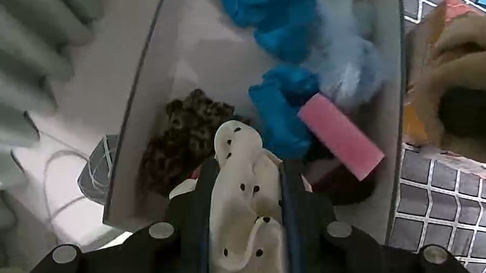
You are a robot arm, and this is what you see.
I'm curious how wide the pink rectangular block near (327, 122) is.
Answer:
25 millimeters
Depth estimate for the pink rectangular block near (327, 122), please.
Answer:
224 millimeters
